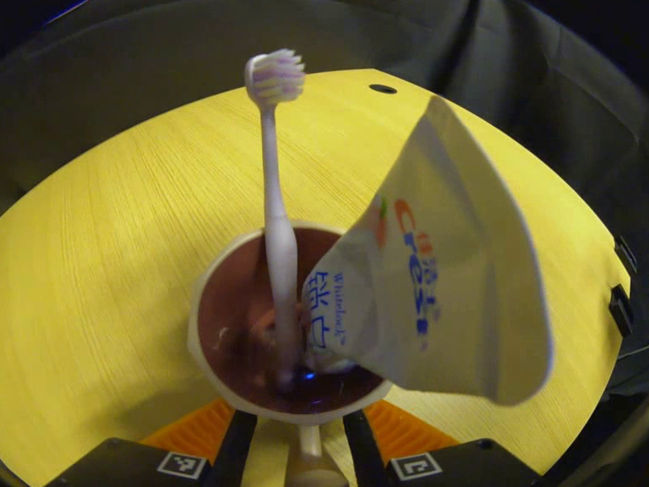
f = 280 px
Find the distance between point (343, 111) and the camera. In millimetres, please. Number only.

344

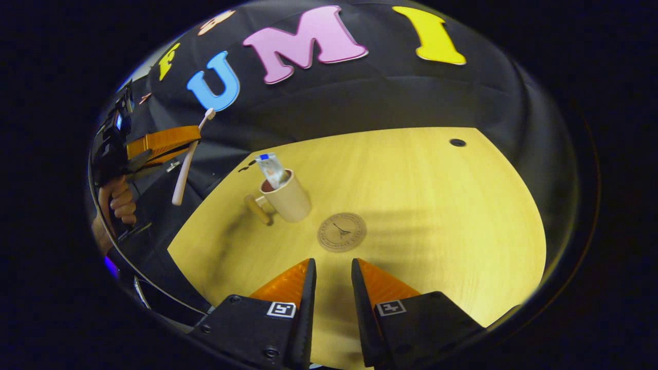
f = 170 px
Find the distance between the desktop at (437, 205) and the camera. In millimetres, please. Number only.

247

